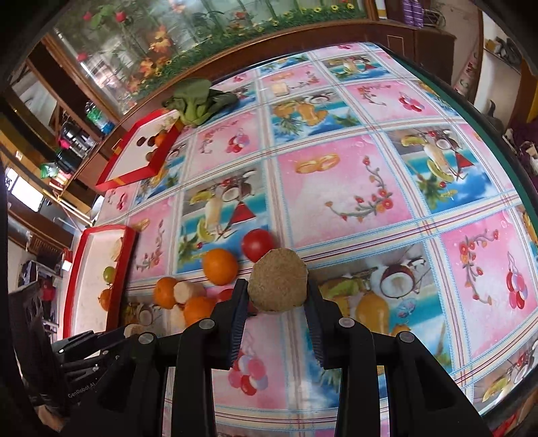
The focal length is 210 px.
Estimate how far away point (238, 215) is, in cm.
23.4
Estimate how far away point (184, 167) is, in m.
0.317
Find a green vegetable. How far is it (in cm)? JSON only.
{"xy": [197, 102], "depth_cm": 32.7}
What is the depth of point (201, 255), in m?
0.228
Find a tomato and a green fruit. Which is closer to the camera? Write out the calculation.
Tomato: pixel (258, 241), depth ≈ 18.1 cm
Green fruit: pixel (109, 273), depth ≈ 24.3 cm
Comparison: 18.1 < 24.3
Closer to the camera: tomato
